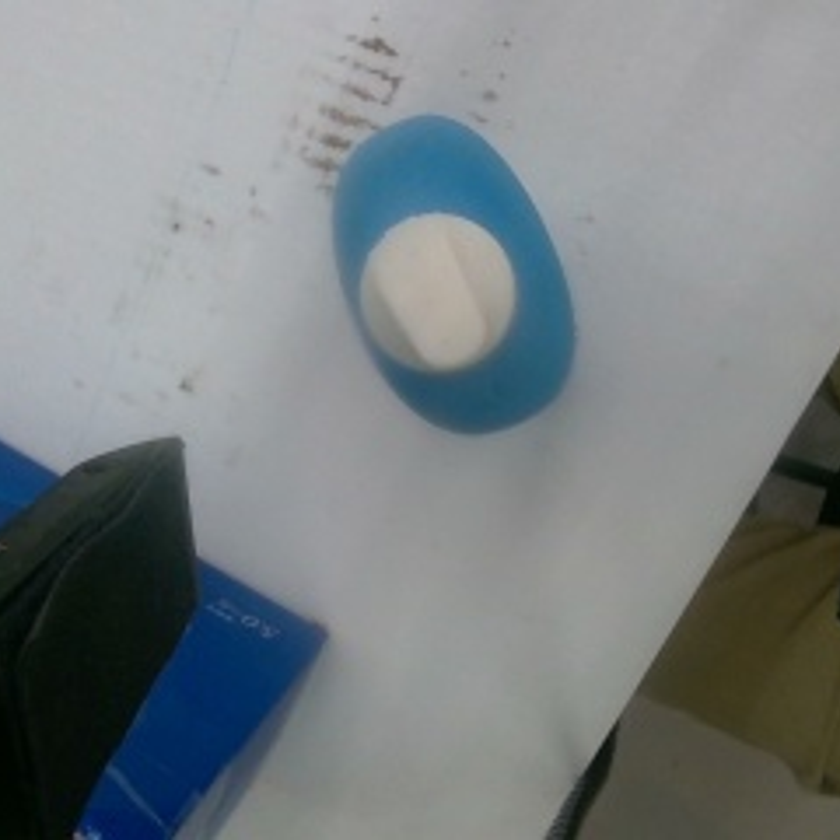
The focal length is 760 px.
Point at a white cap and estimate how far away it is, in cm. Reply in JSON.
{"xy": [439, 292], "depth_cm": 14.9}
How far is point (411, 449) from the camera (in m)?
0.36
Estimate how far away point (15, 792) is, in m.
0.06
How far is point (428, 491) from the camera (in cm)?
35.9
